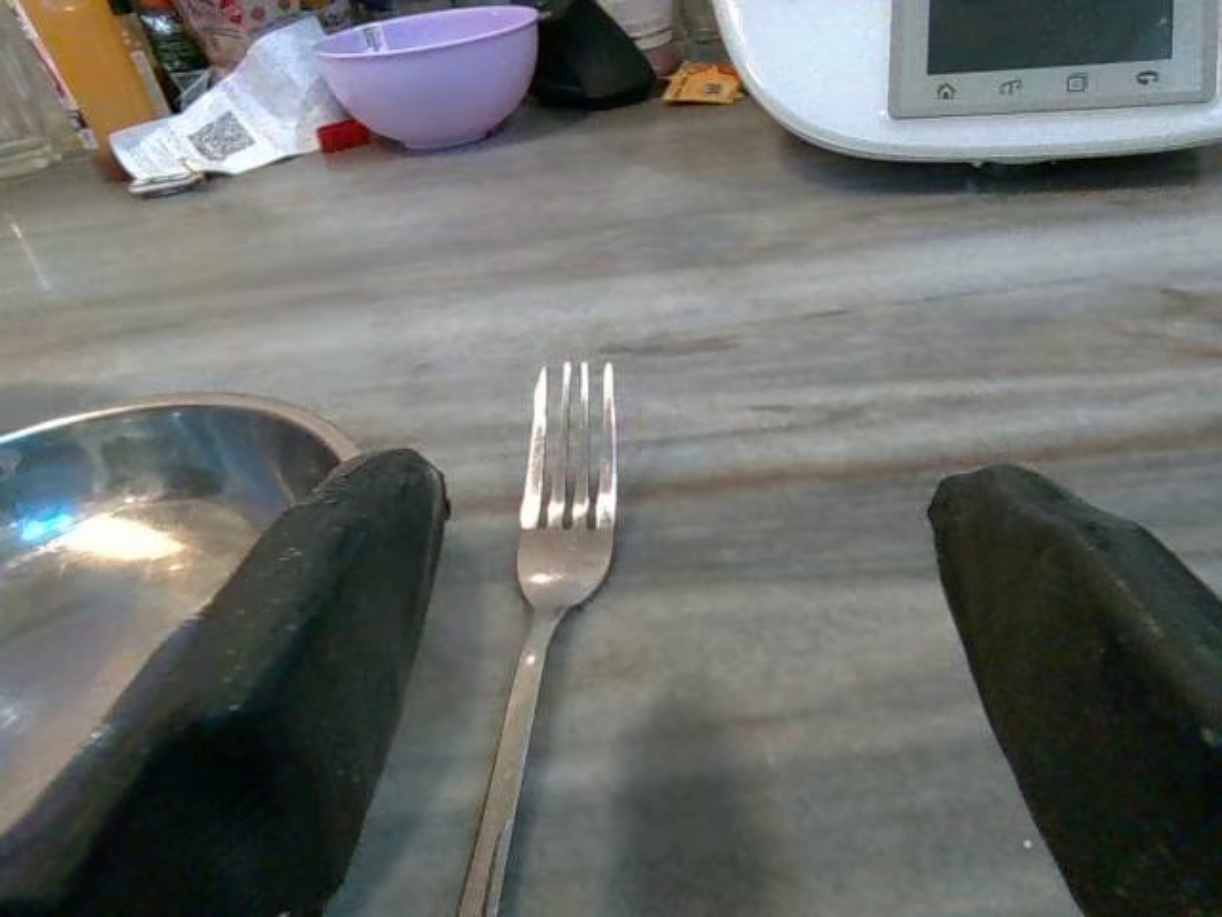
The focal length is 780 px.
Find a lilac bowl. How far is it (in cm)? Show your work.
Pixel: (430, 81)
Edges: (336, 95), (534, 64)
Size in pixels = sqrt((534 - 336)^2 + (95 - 64)^2) = 200 px
Physical size: about 12.3 cm
Depth = focal length * physical size / size in pixels = 780 * 12.3 / 200 = 48.0 cm
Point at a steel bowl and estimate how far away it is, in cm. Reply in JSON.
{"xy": [134, 505], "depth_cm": 19.5}
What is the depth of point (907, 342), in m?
0.247
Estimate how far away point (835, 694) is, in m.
0.150
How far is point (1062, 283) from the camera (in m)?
0.266
